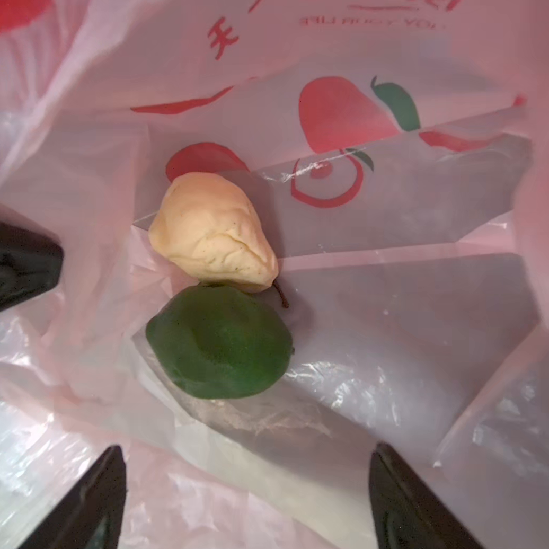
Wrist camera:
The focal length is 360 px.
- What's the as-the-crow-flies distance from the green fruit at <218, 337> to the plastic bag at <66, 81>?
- 148 millimetres
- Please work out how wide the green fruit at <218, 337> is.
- 69 millimetres
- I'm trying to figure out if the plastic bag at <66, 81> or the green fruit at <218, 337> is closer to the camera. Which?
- the plastic bag
